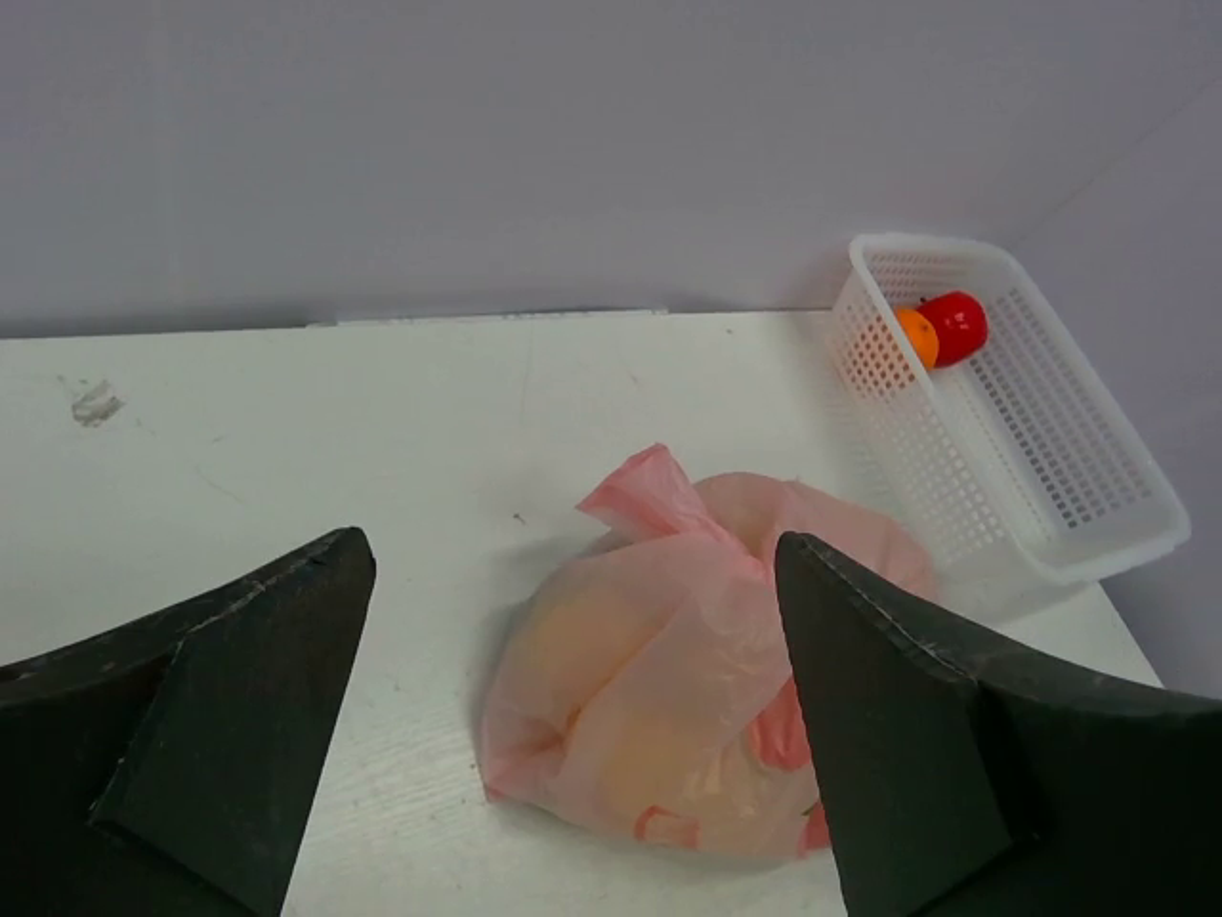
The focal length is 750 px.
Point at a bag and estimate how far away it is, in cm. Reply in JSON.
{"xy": [642, 715], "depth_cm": 37.4}
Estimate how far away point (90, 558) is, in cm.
40.6
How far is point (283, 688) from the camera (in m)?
0.113
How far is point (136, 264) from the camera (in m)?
0.447
